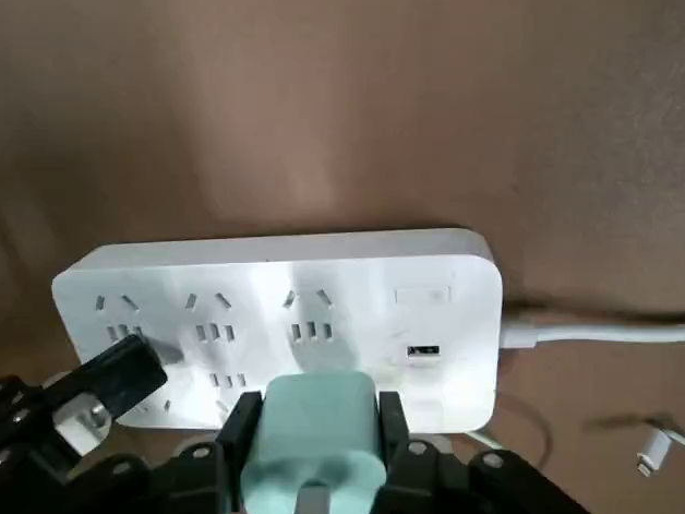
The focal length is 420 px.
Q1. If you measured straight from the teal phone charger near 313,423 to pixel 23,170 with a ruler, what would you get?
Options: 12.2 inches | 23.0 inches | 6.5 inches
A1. 6.5 inches

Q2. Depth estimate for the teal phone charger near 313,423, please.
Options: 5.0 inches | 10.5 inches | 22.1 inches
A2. 5.0 inches

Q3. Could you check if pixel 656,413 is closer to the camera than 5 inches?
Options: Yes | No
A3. No

